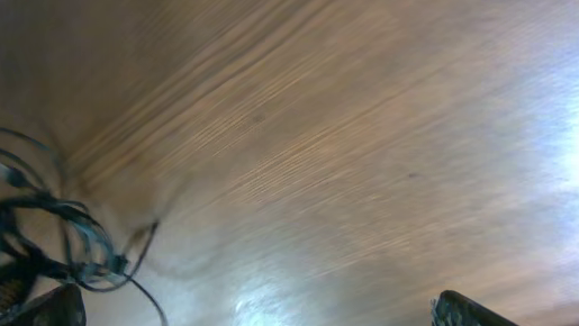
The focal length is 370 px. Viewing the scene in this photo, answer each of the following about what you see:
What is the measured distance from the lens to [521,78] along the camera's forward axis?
23.1 cm

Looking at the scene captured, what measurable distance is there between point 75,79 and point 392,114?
259 mm

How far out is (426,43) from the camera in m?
0.235

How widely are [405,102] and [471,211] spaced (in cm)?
9.4

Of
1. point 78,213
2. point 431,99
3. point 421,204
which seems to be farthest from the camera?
point 78,213

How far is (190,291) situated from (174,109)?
7.57 inches

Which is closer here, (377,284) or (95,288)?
(377,284)

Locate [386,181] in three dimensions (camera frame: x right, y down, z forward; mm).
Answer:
(71, 14, 275)

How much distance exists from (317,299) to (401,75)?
0.207 m

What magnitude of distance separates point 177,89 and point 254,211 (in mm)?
119

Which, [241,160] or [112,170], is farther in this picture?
[112,170]

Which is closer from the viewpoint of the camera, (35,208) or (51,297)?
(51,297)

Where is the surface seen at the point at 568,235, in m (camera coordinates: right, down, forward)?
(0.191, 0.050, 0.262)

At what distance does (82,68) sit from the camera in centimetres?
29.3

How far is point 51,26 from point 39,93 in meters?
0.064

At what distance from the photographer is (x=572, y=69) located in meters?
0.224

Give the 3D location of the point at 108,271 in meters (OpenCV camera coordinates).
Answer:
(-0.200, 0.120, 0.384)

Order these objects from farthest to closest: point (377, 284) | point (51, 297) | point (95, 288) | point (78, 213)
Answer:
point (95, 288) > point (78, 213) > point (377, 284) > point (51, 297)

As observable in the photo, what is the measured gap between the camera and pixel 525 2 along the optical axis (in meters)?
0.217

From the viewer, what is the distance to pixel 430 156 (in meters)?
0.261

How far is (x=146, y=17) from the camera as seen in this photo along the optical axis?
0.870ft

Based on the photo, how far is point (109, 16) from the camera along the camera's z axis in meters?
0.271

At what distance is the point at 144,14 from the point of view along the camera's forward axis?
0.867 feet
